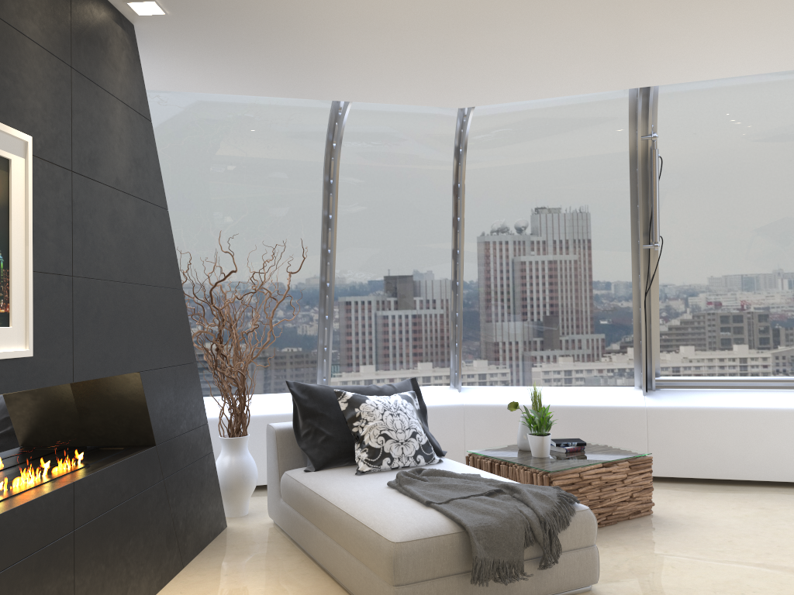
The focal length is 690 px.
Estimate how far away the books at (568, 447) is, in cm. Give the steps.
Edge pixels: (550, 445), (586, 445)
True size ≈ 25.9 cm
Size in pixels = 586 - 550 = 36 px
Distance from the camera = focal length · true size / size in pixels = 690 · 25.9 / 36 = 496.4 cm
